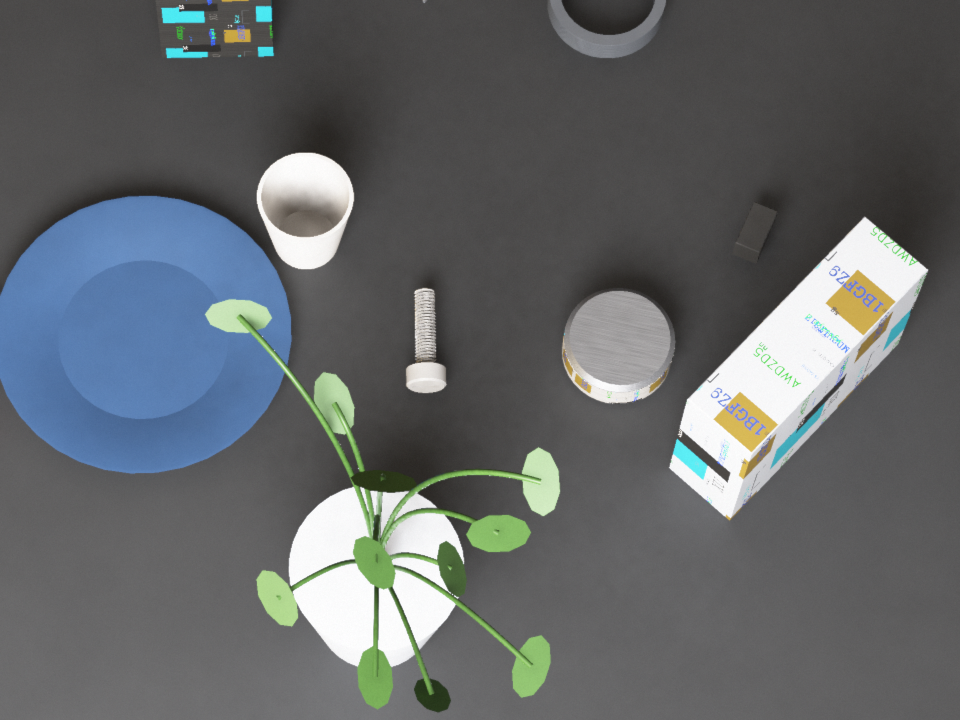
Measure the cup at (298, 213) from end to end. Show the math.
True size ≈ 8.7 cm
Edges: (284, 260), (318, 155)
Apparent size = √((318 − 284)² + (260 − 155)²) = 110 px
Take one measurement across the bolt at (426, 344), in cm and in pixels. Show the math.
True size ≈ 8.1 cm
Edges: (426, 288), (426, 392)
Apparent size = 392 − 288 = 104 px
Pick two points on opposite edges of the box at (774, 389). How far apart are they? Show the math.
True size ≈ 24.6 cm
Edges: (686, 482), (906, 251)
Apparent size = √((906 − 686)² + (482 − 251)²) = 319 px
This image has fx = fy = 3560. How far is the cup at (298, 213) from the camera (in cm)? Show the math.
Distance = focal length × true size / apparent size = 3560 × 8.7 / 110 = 281.6 cm
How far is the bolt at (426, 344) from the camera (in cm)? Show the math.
Distance = focal length × true size / apparent size = 3560 × 8.1 / 104 = 277.3 cm
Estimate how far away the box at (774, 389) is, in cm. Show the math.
Distance = focal length × true size / apparent size = 3560 × 24.6 / 319 = 274.5 cm
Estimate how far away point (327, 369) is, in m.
2.728
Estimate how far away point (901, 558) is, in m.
2.690
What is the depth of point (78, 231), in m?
2.744
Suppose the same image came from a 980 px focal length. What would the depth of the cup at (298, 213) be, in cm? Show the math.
Distance = focal length × true size / apparent size = 980 × 8.7 / 110 = 77.5 cm
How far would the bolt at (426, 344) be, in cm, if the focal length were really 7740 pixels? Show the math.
Distance = focal length × true size / apparent size = 7740 × 8.1 / 104 = 602.8 cm
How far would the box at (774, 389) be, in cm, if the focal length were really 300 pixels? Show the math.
Distance = focal length × true size / apparent size = 300 × 24.6 / 319 = 23.1 cm
